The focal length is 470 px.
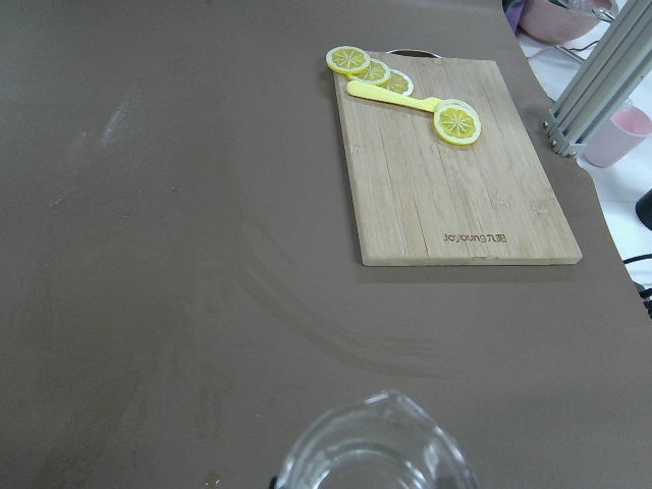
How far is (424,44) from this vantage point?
703 millimetres

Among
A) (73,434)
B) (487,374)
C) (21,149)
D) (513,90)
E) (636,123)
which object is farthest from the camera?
(636,123)

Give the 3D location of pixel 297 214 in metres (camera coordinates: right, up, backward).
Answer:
(-0.031, 0.030, -0.494)

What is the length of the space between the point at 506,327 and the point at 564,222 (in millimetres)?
155

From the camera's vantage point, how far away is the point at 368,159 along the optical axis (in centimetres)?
53.1

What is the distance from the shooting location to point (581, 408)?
425 millimetres

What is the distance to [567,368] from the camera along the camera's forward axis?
0.445 meters

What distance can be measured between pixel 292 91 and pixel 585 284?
1.344ft

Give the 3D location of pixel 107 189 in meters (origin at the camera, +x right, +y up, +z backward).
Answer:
(-0.221, 0.053, -0.473)

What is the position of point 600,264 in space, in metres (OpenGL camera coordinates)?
(0.303, -0.024, -0.521)

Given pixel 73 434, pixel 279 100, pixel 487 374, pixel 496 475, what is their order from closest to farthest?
pixel 73 434
pixel 496 475
pixel 487 374
pixel 279 100

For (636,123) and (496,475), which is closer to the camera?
(496,475)

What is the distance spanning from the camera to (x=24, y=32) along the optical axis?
1.907ft

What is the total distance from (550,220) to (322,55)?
368 mm

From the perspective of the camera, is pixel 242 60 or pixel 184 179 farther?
pixel 242 60

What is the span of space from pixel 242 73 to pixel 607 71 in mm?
428

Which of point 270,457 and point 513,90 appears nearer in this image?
point 270,457

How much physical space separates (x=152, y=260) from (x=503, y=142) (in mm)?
432

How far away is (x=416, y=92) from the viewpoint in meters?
0.609

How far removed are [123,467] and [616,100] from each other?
60.8cm

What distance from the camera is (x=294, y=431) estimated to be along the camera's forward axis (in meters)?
0.375

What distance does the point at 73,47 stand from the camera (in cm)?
57.9

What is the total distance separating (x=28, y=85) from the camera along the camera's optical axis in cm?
53.3
